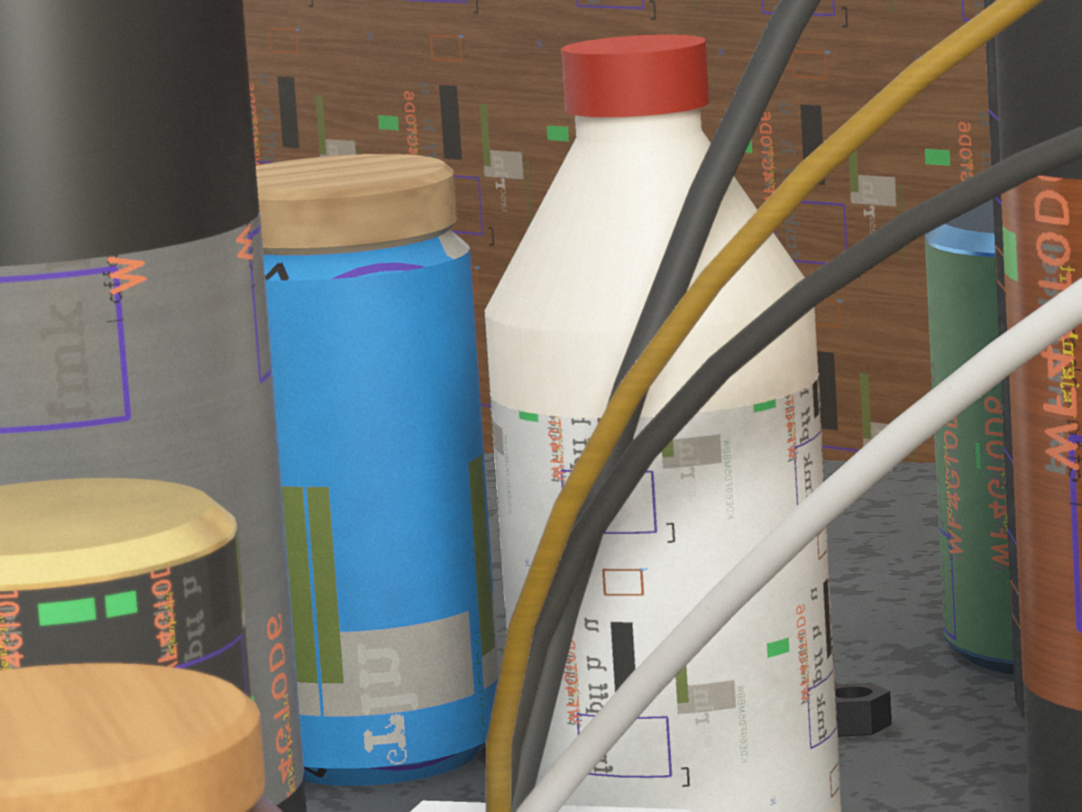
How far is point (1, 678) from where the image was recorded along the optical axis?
0.686 m

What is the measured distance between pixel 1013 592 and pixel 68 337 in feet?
0.983

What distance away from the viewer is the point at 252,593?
0.844 m

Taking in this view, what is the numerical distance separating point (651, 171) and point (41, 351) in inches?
5.60

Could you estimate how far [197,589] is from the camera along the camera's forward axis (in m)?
0.732

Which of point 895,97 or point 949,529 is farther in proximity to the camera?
point 949,529

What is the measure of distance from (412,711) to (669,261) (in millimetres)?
196

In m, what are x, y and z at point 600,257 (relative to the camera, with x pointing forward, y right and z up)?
(0.880, 0.012, 0.030)

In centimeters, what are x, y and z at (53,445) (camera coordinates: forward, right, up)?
(81.5, -9.2, -0.7)

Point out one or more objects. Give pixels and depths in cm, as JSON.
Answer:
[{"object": "jar", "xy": [380, 465], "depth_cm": 98.5}]

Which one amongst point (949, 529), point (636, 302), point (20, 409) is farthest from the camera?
point (949, 529)

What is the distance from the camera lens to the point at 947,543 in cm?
107.2

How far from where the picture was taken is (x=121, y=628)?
2.369ft

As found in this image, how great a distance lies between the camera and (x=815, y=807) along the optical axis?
0.908 metres

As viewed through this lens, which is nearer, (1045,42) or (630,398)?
(630,398)

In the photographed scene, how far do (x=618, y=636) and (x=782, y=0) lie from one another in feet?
0.453

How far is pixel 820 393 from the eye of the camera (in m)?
4.988

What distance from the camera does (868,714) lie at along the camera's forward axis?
3.340ft
